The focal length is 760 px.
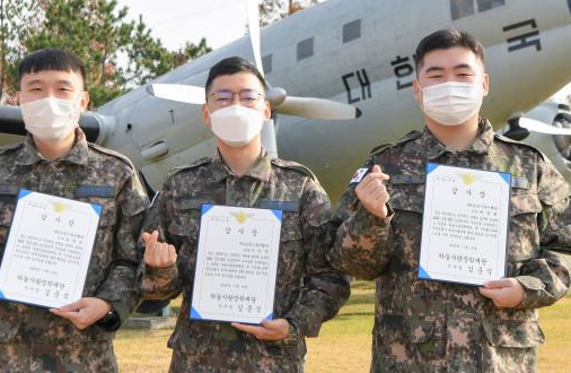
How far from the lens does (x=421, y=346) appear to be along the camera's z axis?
10.7 feet

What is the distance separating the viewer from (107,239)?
3546mm

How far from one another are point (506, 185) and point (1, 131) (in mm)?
11429

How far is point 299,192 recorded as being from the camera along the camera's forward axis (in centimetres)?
362

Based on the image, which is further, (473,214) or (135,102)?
(135,102)

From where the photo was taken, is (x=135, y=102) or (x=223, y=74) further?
(x=135, y=102)

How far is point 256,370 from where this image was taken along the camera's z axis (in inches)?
132

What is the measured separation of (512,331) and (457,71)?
1.16 m

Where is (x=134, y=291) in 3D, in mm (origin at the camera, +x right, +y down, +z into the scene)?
(-684, 474, 3429)

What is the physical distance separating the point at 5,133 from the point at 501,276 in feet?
38.0

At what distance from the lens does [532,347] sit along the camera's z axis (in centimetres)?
328

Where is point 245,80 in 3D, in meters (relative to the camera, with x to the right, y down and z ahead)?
(-0.19, -0.51, 3.63)

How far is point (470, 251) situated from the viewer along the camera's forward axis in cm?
325

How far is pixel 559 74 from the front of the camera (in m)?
11.7

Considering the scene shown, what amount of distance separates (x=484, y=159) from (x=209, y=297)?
1.39 m

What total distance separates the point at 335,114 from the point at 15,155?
8.45 m

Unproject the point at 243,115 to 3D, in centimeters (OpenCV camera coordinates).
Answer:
(-20, -33, 355)

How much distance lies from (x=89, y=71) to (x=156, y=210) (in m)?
30.1

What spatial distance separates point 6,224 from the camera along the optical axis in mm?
3483

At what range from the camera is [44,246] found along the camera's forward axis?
3.37 m
